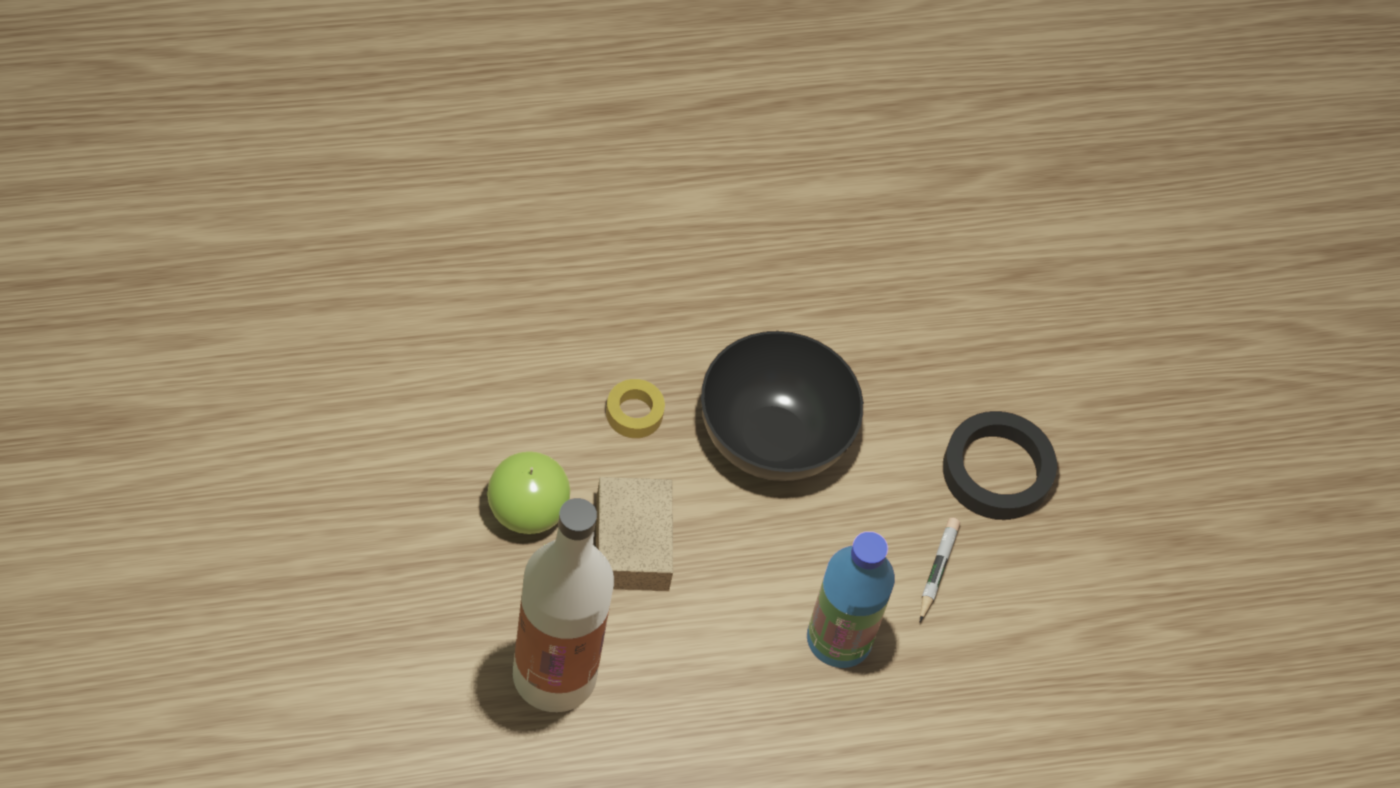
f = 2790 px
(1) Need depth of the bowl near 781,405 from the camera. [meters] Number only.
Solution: 2.67
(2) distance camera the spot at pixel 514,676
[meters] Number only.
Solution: 2.48
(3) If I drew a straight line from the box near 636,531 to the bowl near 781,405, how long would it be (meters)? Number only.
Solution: 0.22
